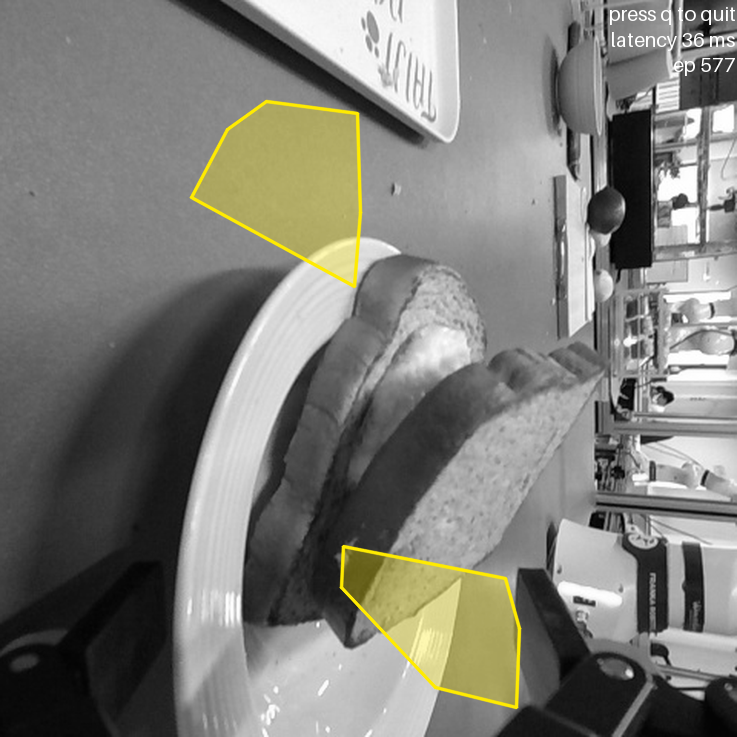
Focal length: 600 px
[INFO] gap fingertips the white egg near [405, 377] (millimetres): 77
